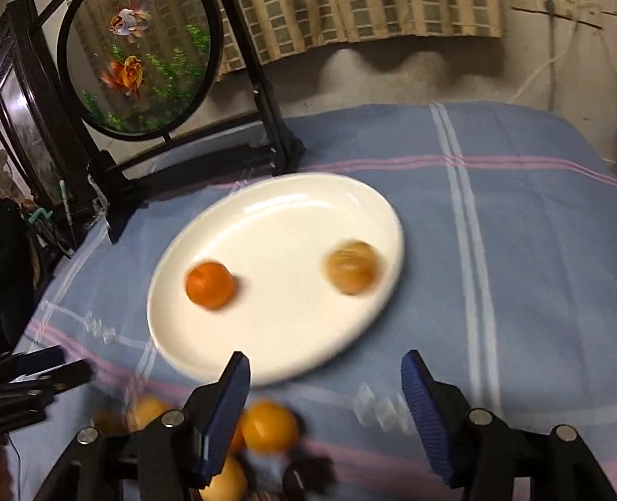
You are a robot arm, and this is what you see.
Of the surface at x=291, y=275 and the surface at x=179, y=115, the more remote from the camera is the surface at x=179, y=115.
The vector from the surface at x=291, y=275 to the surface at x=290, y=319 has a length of 50 mm.
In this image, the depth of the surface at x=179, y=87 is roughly 364 mm.
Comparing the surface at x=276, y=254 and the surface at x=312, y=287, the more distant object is the surface at x=276, y=254.
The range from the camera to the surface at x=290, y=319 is 258 mm.
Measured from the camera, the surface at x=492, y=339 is 185 mm away.
